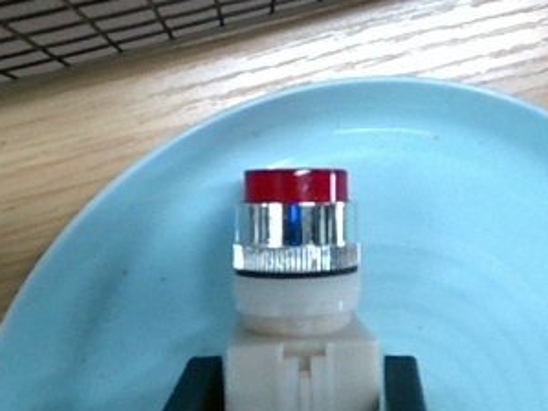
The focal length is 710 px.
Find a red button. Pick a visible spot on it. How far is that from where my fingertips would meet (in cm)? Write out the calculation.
Where the fingertips would meet: at (303, 397), depth: about 16.4 cm
Red button: at (308, 184), depth: about 14.6 cm
Ahead = object depth - fingertip depth = 14.6 - 16.4 = -1.8 cm
Right of the fingertips: about 0.2 cm
Down from the fingertips: about -5.1 cm
Straight-line distance = sqrt(ahead^2 + right^2 + down^2) = sqrt((-1.8)^2 + 0.2^2 + (-5.1)^2) = 5.4 cm
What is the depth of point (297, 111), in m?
0.17
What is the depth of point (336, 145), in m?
0.18
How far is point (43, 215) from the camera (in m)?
0.18
